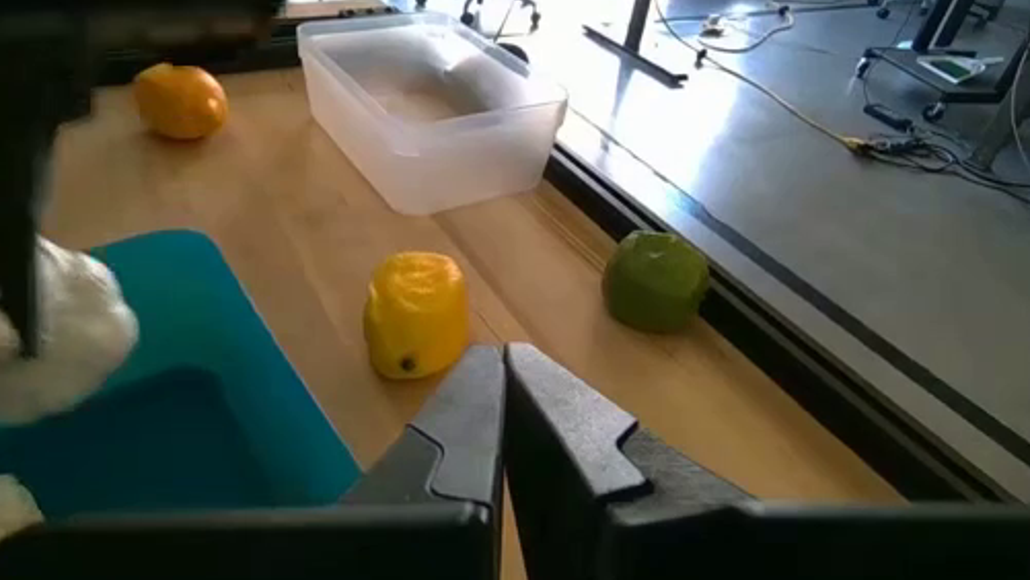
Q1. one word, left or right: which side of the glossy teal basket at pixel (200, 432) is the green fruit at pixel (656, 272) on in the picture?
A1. right

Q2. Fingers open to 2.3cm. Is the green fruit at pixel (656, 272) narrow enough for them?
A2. no

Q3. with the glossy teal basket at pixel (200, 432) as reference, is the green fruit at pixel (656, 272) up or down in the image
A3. up

